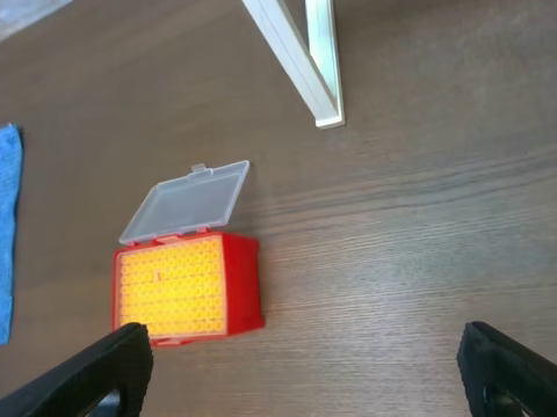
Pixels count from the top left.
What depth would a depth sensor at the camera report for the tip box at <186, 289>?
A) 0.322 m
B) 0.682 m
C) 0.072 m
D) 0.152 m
A
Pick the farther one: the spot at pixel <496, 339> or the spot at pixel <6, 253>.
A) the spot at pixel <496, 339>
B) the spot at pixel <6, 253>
B
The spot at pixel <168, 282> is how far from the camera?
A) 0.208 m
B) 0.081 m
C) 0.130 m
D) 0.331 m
D
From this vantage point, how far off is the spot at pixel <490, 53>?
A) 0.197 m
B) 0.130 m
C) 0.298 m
C
